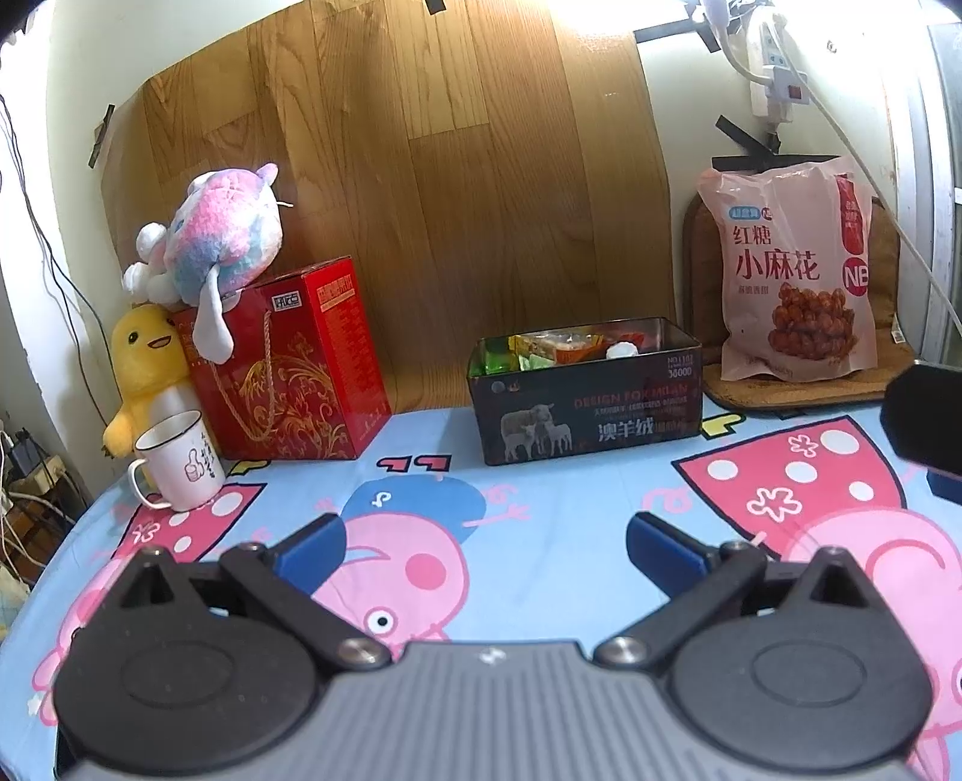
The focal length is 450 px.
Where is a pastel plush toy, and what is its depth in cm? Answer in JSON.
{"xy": [211, 241], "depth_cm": 34.6}
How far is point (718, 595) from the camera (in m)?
0.072
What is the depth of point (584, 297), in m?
0.496
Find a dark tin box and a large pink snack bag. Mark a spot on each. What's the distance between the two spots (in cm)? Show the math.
Dark tin box: pixel (587, 415), depth ≈ 37.3 cm
Large pink snack bag: pixel (794, 271), depth ≈ 37.5 cm
Gap across the image ≈ 28.1 cm
Depth gap = 37.5 - 37.3 = 0.2 cm
Total distance = √(gap across the image² + depth gap²) = √(28.1² + 0.2²) = 28.1 cm
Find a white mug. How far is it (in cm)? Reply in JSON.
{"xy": [178, 460], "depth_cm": 37.9}
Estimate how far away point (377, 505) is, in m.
0.368
